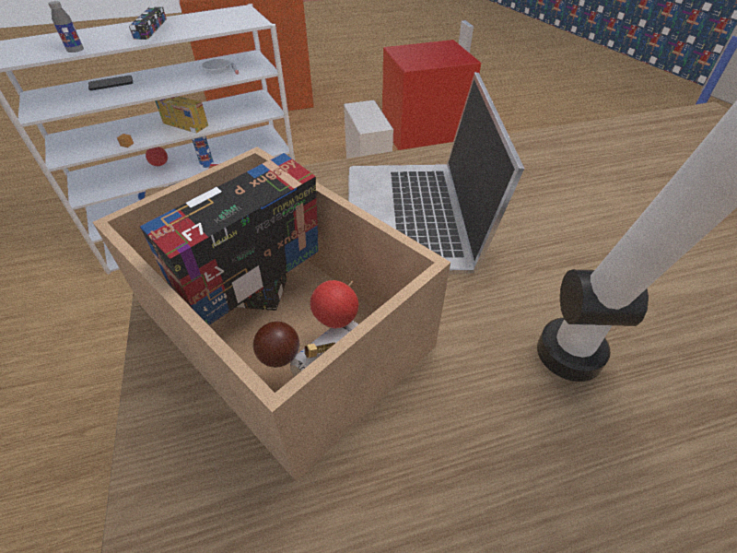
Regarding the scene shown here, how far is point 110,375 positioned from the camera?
146.5cm

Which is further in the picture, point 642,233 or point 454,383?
point 454,383

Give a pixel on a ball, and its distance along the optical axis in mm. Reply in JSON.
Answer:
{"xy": [275, 344], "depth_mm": 518}

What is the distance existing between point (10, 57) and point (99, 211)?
0.64 metres

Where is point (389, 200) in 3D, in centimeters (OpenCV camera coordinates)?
(4.1, -14.9, 86.1)

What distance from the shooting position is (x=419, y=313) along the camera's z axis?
1.721 feet

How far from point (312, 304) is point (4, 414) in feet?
4.59

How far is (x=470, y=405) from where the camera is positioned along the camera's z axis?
22.52 inches

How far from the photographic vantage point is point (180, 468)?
0.52m

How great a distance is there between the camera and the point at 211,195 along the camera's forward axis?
518mm

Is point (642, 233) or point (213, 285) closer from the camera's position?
point (642, 233)

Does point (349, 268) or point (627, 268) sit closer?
point (627, 268)

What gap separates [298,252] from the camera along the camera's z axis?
2.051 feet

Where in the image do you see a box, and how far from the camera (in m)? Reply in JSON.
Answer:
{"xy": [237, 236], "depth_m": 0.512}

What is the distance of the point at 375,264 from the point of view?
60.9 centimetres

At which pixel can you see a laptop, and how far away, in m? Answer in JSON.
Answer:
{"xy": [450, 192], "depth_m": 0.879}

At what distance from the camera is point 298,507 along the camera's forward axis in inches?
19.26

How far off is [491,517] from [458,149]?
64.8cm

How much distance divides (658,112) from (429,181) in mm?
697

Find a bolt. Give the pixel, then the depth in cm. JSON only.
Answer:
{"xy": [317, 349], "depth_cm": 53.1}

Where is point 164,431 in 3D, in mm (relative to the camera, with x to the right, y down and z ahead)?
(-255, 194, 551)
